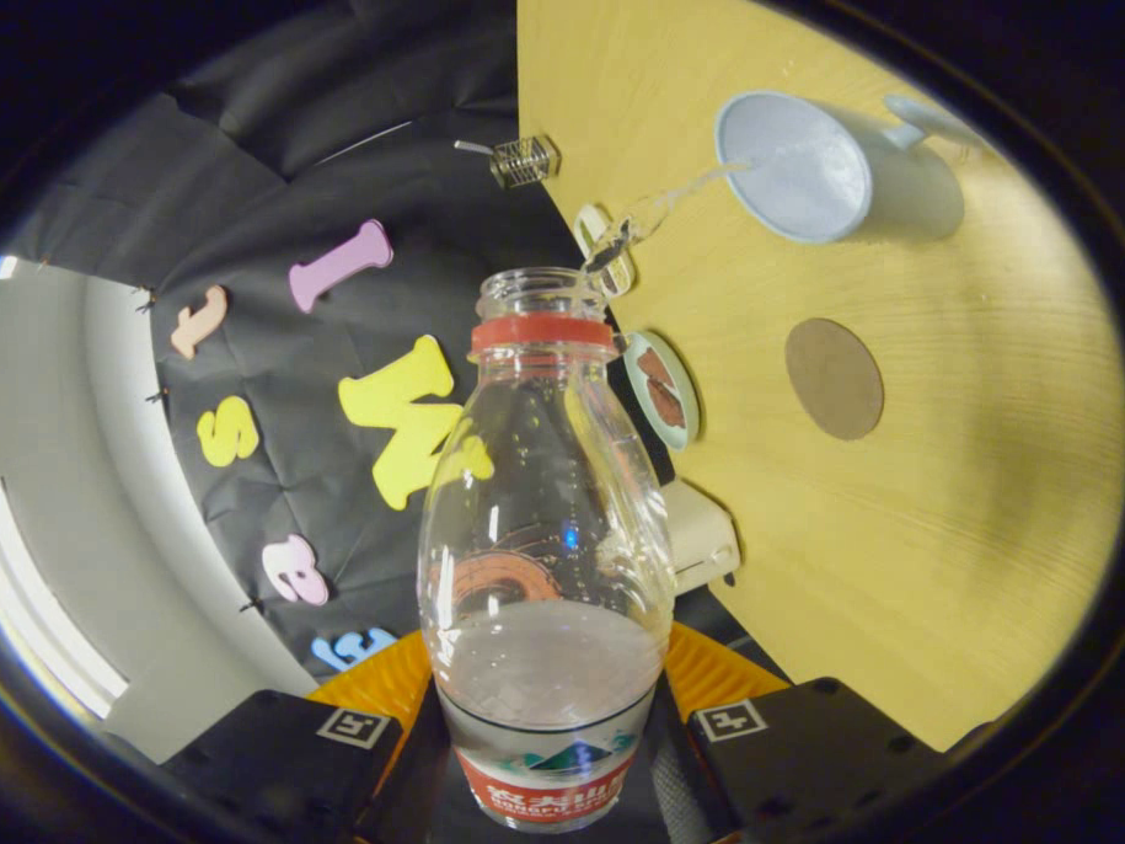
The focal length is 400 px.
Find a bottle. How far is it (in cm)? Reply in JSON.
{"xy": [542, 541], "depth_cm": 7.3}
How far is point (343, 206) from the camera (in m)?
0.731
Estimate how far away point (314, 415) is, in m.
0.867
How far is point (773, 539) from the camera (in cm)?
46.0
